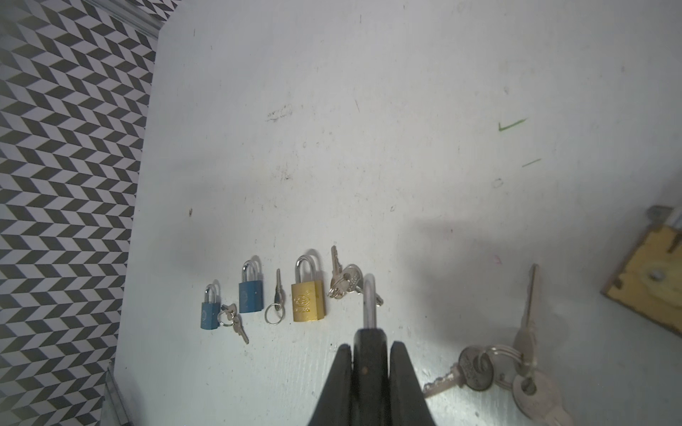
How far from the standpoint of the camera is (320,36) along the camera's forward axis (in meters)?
0.196

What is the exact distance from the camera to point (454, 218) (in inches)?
4.60

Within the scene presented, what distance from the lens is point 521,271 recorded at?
0.325ft

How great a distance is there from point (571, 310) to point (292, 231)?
0.173 meters

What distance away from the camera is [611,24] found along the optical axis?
0.090m

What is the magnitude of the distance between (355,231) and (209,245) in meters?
0.222

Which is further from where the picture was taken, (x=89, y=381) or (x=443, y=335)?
(x=89, y=381)

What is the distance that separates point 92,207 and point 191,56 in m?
0.402

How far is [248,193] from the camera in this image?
0.238 metres

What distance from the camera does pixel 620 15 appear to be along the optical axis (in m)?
0.088

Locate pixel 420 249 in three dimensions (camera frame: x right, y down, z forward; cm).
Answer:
(2.8, 1.1, 12.6)

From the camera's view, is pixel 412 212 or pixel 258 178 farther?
pixel 258 178

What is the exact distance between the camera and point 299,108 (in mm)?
202

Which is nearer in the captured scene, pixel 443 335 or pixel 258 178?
pixel 443 335

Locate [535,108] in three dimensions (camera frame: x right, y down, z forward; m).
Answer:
(0.071, -0.048, 0.101)

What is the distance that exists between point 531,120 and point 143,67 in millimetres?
839

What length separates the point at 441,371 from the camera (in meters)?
0.114
